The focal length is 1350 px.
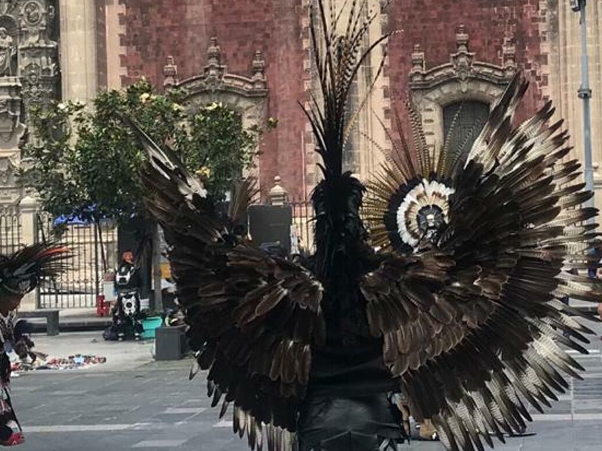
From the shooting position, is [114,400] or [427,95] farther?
[427,95]

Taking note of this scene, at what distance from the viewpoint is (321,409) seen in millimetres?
5085

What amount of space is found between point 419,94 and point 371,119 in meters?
2.18

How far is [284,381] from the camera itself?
5.02 m

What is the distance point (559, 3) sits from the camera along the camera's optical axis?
3490 cm

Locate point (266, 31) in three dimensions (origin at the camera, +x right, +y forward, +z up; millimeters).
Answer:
(-896, 36215, 5156)

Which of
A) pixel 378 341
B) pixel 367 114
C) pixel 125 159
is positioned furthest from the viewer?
pixel 367 114

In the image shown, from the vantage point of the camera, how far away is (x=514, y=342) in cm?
508

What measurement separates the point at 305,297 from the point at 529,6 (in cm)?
3145

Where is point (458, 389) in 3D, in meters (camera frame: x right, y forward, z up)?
(0.60, 5.07, -0.62)

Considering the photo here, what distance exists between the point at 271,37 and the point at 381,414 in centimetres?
3164

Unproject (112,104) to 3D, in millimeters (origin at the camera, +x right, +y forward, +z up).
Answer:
(-3552, 25876, 2281)

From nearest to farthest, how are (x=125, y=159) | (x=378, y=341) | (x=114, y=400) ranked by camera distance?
1. (x=378, y=341)
2. (x=114, y=400)
3. (x=125, y=159)

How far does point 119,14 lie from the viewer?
36.7 meters

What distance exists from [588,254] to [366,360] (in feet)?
3.12

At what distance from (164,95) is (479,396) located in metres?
25.3

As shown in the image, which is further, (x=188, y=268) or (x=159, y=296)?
(x=159, y=296)

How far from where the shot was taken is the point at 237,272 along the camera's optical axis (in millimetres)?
5067

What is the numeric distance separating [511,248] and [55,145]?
2335 centimetres

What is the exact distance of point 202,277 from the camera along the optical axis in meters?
5.21

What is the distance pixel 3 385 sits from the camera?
11.3m

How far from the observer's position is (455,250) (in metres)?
5.07
